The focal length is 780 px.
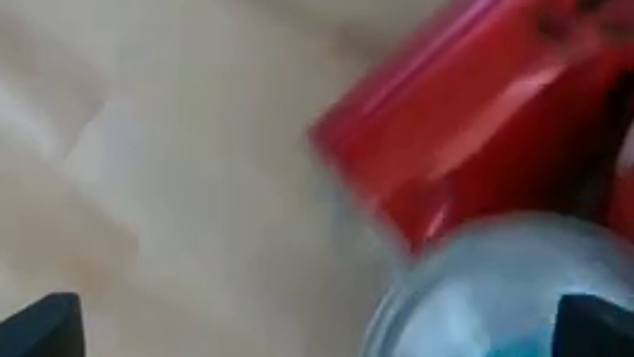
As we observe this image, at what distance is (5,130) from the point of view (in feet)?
1.031

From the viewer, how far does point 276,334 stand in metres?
0.271

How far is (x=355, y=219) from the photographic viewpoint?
0.892ft

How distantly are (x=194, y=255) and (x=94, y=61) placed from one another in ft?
0.299

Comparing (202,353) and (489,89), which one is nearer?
(489,89)

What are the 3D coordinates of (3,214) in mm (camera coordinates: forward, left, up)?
(307, 126, -14)

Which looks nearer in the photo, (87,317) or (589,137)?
(589,137)

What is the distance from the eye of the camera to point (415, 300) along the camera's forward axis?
13.1 cm

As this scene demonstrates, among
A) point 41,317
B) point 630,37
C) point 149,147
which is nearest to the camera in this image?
point 41,317

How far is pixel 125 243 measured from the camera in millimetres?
291

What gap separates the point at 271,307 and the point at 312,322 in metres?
0.015

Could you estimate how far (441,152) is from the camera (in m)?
0.206

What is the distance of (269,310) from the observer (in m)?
0.273

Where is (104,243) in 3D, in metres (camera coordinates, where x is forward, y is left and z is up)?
(0.293, 0.081, -0.025)

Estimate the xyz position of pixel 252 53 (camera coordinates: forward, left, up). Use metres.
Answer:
(0.294, 0.025, 0.046)

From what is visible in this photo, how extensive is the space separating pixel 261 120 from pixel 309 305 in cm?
7.0

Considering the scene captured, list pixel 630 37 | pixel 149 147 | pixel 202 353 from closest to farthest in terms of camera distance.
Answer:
pixel 630 37 → pixel 202 353 → pixel 149 147

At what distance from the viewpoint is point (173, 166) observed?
0.293 m

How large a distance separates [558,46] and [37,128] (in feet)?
0.674

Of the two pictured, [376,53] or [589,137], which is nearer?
[589,137]

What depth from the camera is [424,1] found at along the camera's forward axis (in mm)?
282

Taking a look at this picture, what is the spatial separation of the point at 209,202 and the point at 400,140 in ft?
0.333

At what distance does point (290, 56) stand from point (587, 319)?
0.204m
